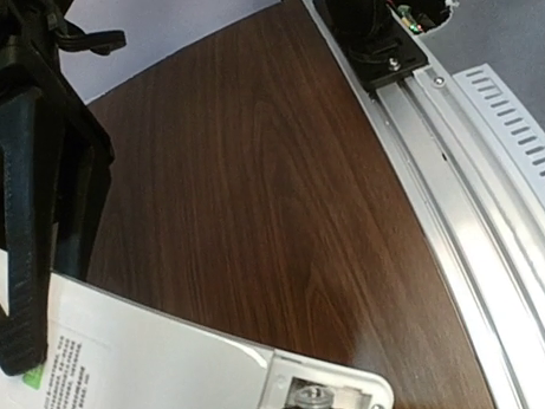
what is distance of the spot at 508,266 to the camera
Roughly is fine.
230 mm
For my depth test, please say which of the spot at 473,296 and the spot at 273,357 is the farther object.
The spot at 473,296
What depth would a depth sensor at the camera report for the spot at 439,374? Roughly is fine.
216 mm
